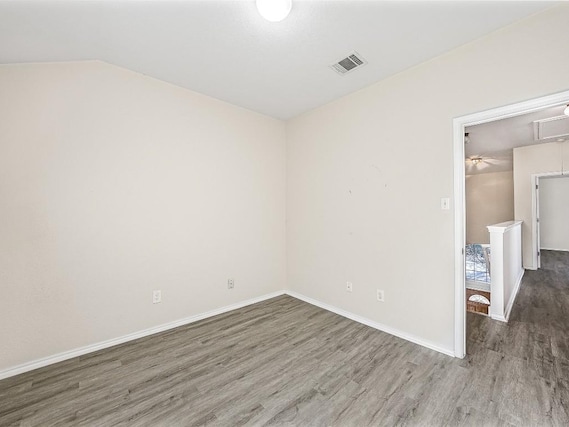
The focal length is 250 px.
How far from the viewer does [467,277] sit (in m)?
3.55

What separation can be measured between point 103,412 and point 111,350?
820mm

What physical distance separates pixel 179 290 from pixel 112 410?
1243 millimetres

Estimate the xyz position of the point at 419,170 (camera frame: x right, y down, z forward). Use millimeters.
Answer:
(1296, -412, 2348)

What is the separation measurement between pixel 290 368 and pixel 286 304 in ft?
4.48

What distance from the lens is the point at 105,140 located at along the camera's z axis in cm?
232

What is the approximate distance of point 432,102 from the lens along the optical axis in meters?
2.25

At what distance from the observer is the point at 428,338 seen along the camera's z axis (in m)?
2.28

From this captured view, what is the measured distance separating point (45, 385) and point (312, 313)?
2434mm

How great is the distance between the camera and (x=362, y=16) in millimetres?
1751

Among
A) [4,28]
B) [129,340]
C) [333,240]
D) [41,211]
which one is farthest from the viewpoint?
[333,240]

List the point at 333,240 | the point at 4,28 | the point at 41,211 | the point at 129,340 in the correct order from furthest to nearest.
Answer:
the point at 333,240
the point at 129,340
the point at 41,211
the point at 4,28

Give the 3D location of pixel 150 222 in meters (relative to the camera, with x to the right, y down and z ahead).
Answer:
(-1.39, 0.09, 2.58)

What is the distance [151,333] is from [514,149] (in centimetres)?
727

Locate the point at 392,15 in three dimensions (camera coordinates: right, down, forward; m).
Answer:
(0.77, -1.40, 1.74)

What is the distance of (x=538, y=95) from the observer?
1.71 m

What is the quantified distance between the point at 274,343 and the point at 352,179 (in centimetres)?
197

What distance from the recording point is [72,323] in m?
2.17

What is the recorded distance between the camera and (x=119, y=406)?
5.33ft

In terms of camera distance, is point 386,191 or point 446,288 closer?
point 446,288

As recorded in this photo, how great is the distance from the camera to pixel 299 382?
6.02 feet

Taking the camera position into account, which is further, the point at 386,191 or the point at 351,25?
the point at 386,191

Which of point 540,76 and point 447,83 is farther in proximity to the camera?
point 447,83
